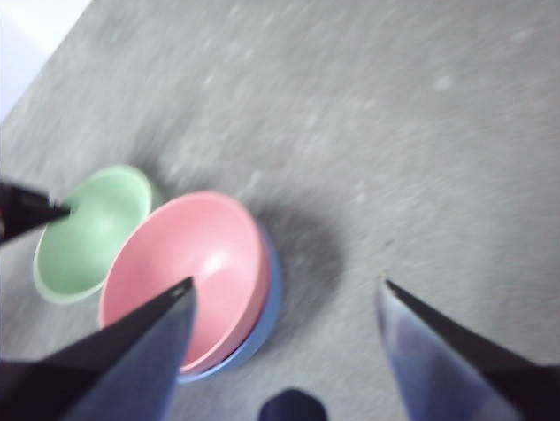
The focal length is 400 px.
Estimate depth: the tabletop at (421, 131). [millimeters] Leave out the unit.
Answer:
392
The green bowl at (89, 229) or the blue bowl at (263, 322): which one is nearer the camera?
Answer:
blue bowl
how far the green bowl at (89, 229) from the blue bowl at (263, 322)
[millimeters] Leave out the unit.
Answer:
281
